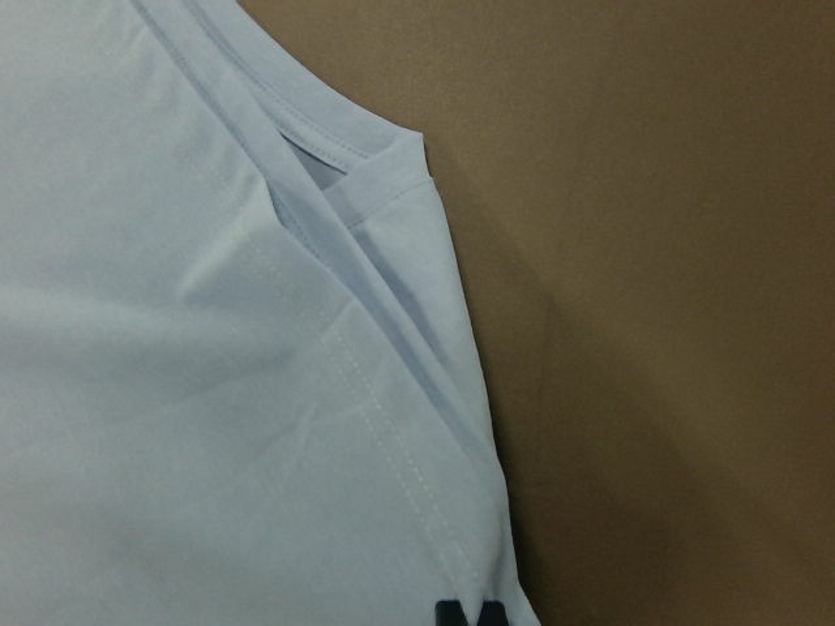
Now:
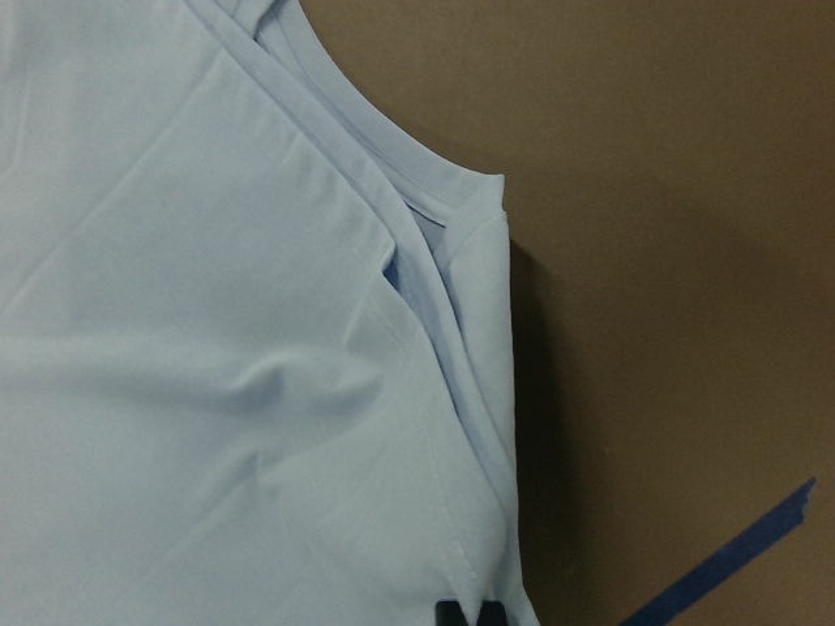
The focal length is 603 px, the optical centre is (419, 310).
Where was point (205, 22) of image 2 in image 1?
out of view
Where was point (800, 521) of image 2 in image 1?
out of view
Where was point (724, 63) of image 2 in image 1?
out of view
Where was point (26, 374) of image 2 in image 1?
out of view
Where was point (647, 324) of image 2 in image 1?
out of view
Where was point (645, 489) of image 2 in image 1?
out of view
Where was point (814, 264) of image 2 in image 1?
out of view
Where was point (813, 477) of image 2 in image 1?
out of view
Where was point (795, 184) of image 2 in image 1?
out of view
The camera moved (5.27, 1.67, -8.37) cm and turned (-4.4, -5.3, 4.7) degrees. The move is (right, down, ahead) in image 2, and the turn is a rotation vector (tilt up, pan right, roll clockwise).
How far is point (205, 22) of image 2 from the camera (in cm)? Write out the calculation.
In image 1: out of view, so can't triangulate
Depth by eye ~ 31.1 cm
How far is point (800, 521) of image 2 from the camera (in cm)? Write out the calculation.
In image 1: out of view, so can't triangulate
Depth by eye ~ 22.8 cm
